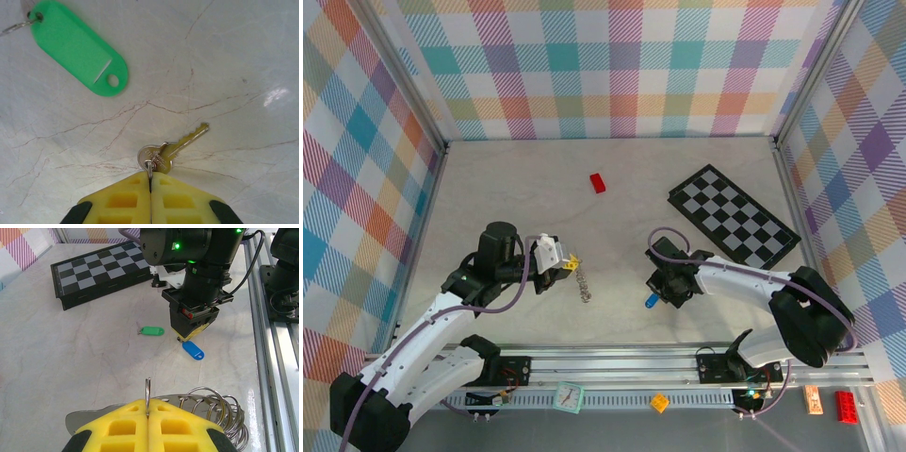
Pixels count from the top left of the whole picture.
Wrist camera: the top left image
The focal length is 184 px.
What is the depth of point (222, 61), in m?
0.068
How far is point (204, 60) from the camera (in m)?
0.070
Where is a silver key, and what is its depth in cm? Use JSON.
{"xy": [177, 145], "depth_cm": 8.9}
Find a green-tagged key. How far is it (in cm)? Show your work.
Location: (79, 47)
Opposite edges: (28, 18), (128, 78)
Size in pixels = √((128 - 28)² + (78 - 18)²) = 117 px
Physical size ≈ 4.9 cm
Depth = focal length · physical size / size in pixels = 184 · 4.9 / 117 = 7.7 cm
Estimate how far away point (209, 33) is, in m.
0.065
